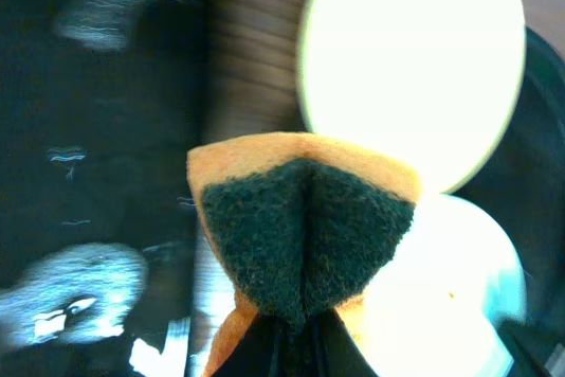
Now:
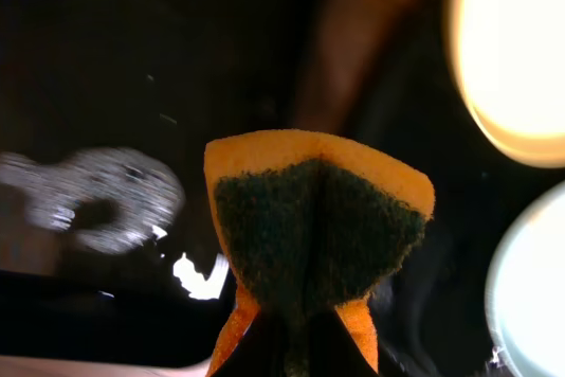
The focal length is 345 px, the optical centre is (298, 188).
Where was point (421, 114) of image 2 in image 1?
hidden
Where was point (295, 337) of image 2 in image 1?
on the gripper
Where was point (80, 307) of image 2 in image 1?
out of view
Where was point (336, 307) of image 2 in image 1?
on the gripper
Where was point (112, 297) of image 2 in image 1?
out of view
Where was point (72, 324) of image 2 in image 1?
out of view
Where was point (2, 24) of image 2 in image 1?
out of view
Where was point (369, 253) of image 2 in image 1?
on the gripper
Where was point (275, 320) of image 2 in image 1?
on the gripper
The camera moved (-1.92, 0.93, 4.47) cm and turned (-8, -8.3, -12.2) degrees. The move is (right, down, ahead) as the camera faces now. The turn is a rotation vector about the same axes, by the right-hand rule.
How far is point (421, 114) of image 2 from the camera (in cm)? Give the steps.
Same point in image 1: hidden, so can't triangulate
Depth by eye ≈ 19.7 cm
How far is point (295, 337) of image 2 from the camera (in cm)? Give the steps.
Same point in image 1: it moves with the camera, so can't triangulate
Depth by eye ≈ 7.7 cm
